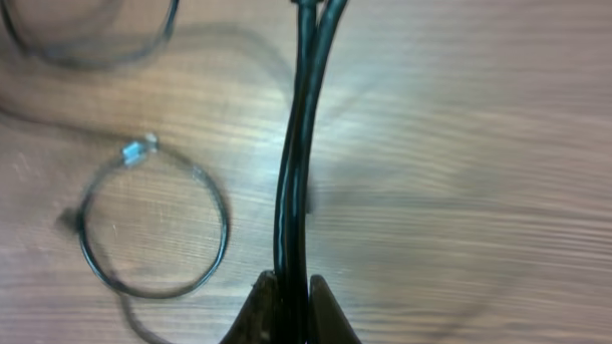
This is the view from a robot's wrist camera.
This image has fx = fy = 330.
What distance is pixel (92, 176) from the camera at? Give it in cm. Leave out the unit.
24.0
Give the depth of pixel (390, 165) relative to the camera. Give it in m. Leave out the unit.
0.226
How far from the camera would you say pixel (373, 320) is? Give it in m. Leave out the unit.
0.241
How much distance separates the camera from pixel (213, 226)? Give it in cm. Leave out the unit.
23.9
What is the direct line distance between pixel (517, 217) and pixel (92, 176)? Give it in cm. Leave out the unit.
30.7
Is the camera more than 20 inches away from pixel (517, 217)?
No.
